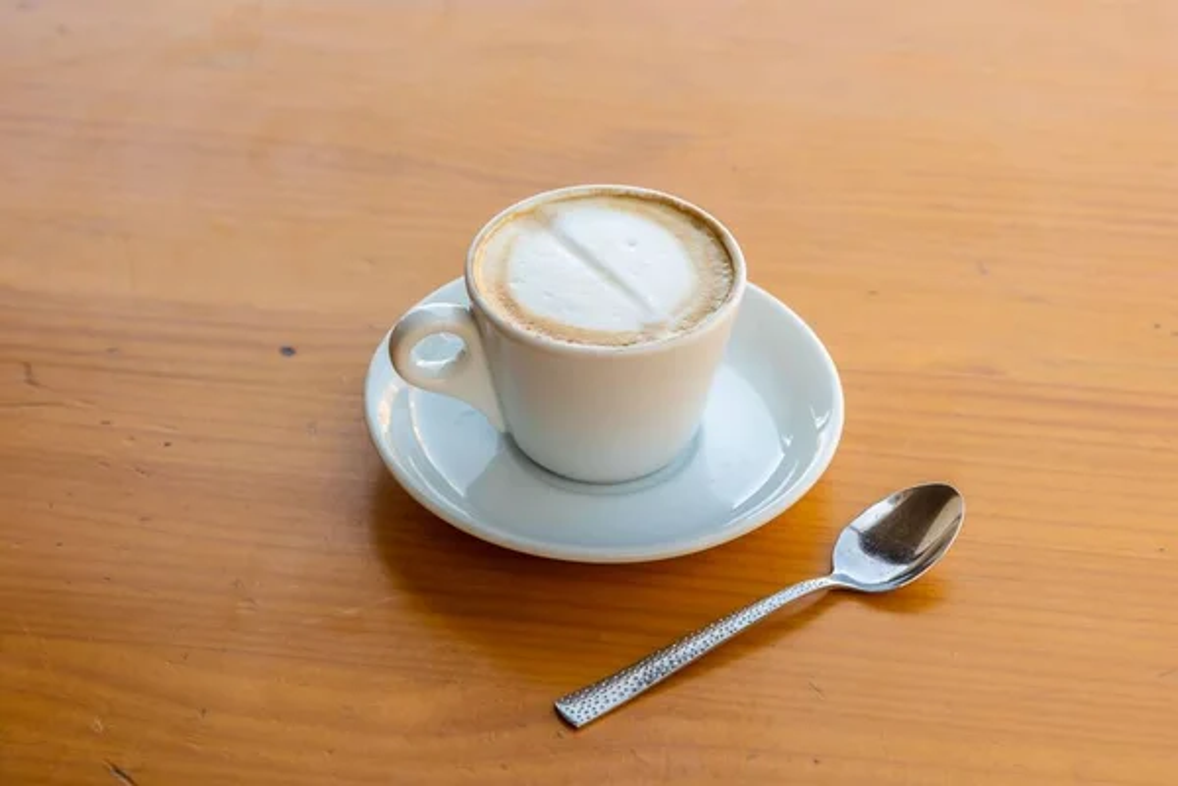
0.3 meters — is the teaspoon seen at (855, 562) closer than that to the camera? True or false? False.
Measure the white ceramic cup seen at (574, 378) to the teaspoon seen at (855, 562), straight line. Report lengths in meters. Around 0.102 meters.
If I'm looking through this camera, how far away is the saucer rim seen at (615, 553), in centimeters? Around 57.3 centimeters.
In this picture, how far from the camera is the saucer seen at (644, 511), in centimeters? Around 60.4 centimeters.
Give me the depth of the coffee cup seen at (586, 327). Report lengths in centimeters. Around 58.1 centimeters.
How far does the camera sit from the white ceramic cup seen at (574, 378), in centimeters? Around 57.6 centimeters.
